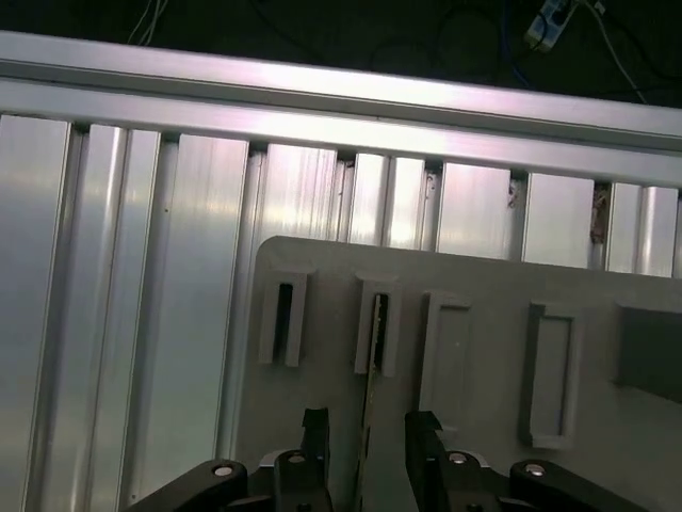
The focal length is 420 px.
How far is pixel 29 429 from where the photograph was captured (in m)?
0.18

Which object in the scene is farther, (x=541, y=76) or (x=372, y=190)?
(x=541, y=76)

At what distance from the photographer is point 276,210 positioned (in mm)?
189

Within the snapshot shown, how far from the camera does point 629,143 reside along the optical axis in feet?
0.65

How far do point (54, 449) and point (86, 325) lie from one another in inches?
2.20

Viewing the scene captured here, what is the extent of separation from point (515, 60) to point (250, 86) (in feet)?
3.50

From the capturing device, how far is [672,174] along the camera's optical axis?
7.67 inches

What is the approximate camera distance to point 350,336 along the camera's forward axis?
0.591 feet

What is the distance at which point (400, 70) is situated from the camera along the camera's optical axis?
3.397ft

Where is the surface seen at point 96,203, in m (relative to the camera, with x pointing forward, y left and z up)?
(0.188, 0.109, 0.026)

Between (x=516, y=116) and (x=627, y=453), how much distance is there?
0.16 meters

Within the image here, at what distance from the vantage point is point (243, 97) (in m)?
0.19

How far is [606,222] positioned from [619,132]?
0.139 feet

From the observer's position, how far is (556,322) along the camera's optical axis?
0.17m

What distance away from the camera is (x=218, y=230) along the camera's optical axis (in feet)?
0.62

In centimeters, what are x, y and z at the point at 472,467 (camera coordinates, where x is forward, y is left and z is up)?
(10.6, -3.4, -5.2)

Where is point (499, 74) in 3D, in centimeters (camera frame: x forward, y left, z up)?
(104.3, -39.8, 46.8)

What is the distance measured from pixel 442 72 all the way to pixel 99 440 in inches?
42.43

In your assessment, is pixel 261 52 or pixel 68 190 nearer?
pixel 68 190

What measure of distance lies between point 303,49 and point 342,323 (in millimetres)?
1014
